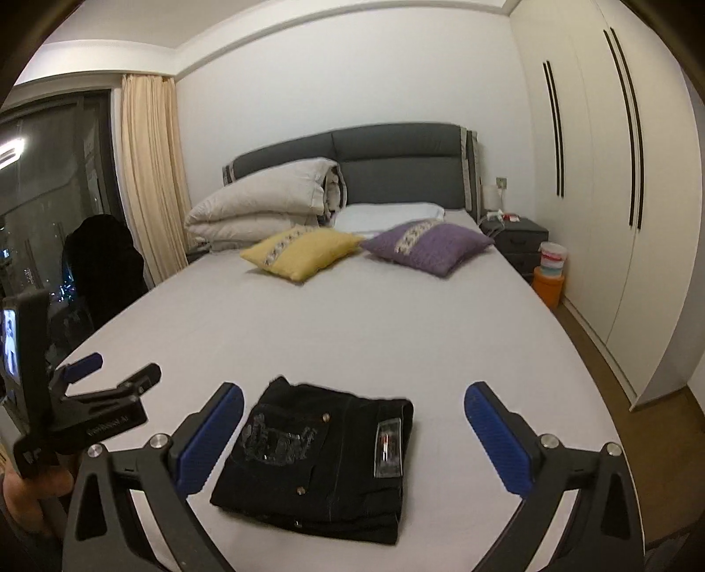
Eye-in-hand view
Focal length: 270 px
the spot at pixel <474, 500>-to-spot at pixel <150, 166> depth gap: 5.2ft
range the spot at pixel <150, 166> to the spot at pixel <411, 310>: 9.2ft
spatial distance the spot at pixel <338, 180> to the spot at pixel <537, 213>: 5.7ft
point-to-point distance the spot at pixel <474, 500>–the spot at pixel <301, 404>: 1.1ft
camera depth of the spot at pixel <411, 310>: 2.5ft
